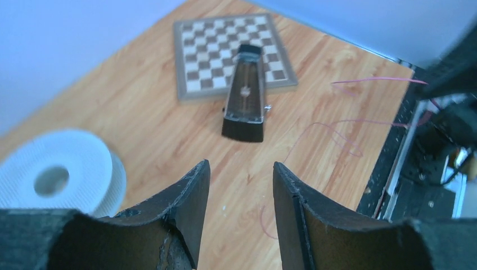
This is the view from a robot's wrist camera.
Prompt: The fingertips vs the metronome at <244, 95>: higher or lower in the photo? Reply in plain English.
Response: In the photo, the fingertips appear lower than the metronome at <244, 95>.

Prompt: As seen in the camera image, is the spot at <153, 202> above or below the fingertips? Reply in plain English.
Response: In the camera image, the spot at <153, 202> is below the fingertips.

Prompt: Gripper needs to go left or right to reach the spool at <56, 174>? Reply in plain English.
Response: For alignment with the spool at <56, 174>, the direction of travel is left.

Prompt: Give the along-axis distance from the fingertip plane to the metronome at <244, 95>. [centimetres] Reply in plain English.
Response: Only counting the approach direction, the metronome at <244, 95> is forward of the fingertip plane by 24.7 cm.

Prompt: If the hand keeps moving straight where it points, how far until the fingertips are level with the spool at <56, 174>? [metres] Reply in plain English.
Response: Counting only the direction the gripper points, the spool at <56, 174> is ahead of the jaw tips by 0.134 m.

